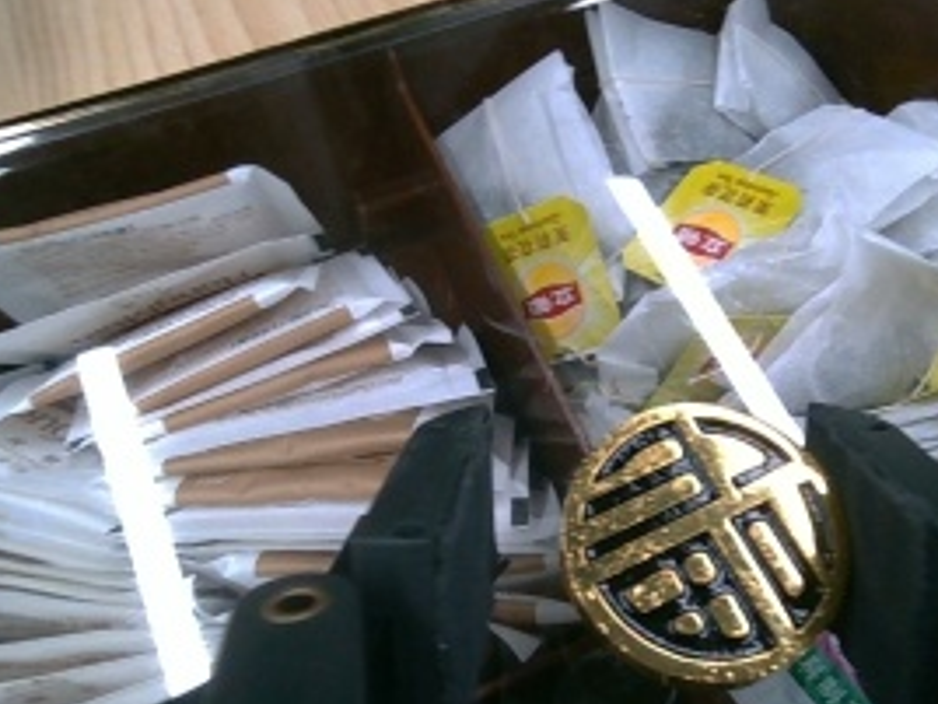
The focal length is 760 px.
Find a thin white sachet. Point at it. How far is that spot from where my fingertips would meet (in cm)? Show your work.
Where the fingertips would meet: pixel (643, 454), depth ≈ 11.2 cm
Thin white sachet: pixel (40, 267), depth ≈ 14.5 cm
Forward = object depth − fingertip depth = 14.5 − 11.2 = 3.3 cm
Right of the fingertips ≈ -11.3 cm
Down from the fingertips ≈ -3.4 cm
Total distance = √(forward² + right² + down²) = √(3.3² + (-11.3)² + (-3.4)²) = 12.3 cm
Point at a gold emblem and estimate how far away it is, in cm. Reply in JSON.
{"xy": [705, 541], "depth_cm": 8.1}
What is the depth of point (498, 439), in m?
0.143
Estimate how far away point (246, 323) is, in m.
0.153
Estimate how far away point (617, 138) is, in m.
0.166
